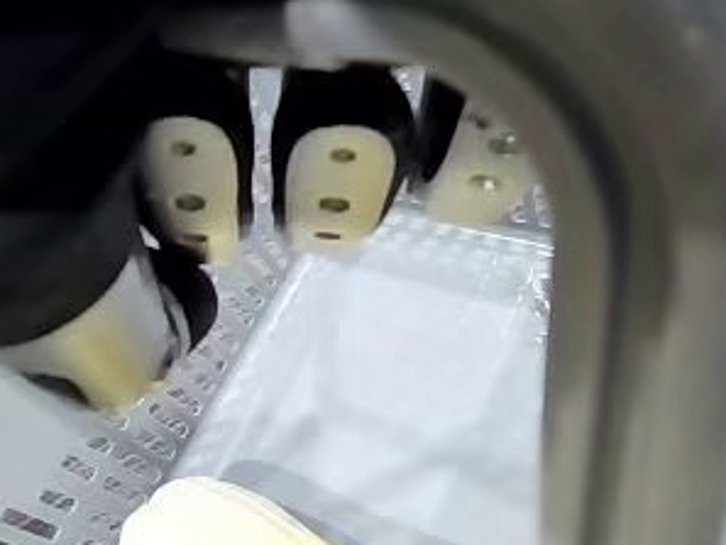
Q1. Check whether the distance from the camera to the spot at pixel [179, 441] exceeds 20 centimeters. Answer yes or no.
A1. yes

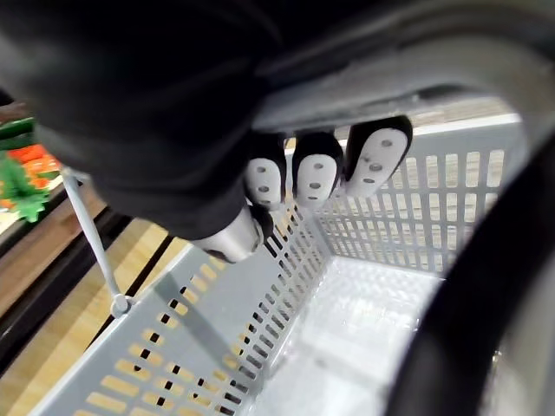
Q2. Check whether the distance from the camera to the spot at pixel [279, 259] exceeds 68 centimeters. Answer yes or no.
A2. no

